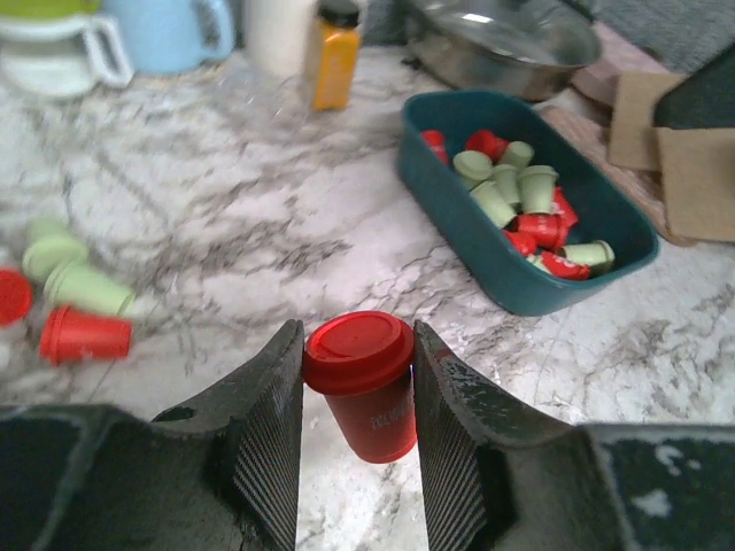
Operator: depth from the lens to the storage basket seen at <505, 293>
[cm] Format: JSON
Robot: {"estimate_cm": 35.9}
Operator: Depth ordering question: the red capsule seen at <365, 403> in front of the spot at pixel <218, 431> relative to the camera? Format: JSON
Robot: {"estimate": false}
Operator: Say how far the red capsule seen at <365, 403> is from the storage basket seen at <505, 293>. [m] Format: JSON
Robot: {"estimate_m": 0.253}
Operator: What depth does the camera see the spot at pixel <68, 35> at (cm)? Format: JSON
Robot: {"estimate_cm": 37.5}
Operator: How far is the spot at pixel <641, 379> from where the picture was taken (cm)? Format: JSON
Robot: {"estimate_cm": 37.0}
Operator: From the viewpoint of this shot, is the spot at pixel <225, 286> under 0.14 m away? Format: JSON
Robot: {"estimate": false}
